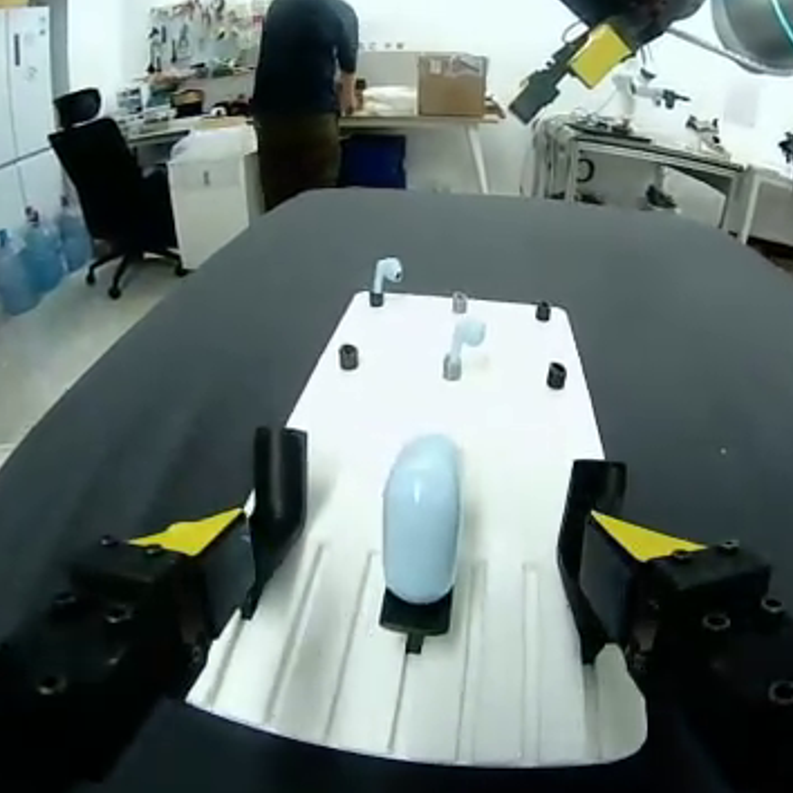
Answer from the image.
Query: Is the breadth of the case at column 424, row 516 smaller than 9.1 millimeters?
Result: Nope
